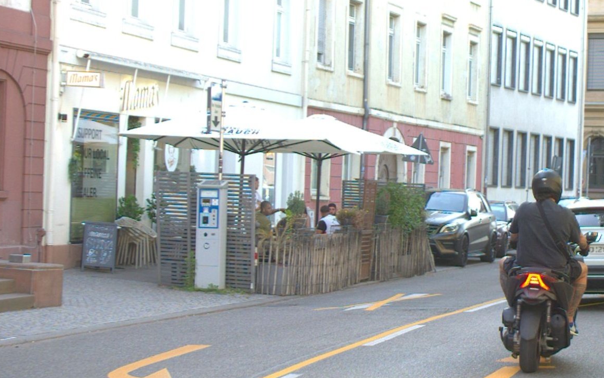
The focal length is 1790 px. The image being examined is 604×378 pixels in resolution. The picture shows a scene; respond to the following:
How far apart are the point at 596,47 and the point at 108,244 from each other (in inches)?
1796

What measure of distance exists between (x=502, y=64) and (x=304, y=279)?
3383cm

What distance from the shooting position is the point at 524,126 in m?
63.5

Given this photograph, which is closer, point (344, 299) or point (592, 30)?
point (344, 299)

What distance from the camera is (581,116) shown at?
70.6 meters

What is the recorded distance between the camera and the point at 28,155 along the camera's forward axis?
92.0ft

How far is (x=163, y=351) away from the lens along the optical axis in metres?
17.4

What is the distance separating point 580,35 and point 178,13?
3825 centimetres

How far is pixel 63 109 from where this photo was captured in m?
29.2

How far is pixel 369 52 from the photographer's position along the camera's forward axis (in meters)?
48.1

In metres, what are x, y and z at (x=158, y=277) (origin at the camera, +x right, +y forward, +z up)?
(-2.35, 29.20, -1.43)

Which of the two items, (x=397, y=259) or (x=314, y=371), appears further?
(x=397, y=259)

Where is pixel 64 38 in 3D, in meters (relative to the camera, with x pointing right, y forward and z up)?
(-3.84, 28.88, 2.40)

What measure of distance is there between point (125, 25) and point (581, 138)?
1634 inches

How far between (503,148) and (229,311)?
37.5 m

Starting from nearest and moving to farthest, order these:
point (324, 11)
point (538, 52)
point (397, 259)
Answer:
point (397, 259) < point (324, 11) < point (538, 52)

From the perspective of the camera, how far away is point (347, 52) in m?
45.8

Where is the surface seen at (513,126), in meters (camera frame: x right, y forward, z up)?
(7.31, 62.09, 2.13)

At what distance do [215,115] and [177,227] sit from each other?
8.21 ft

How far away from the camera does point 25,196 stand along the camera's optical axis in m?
28.0

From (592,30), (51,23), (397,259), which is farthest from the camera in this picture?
(592,30)

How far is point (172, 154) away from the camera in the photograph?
112 feet
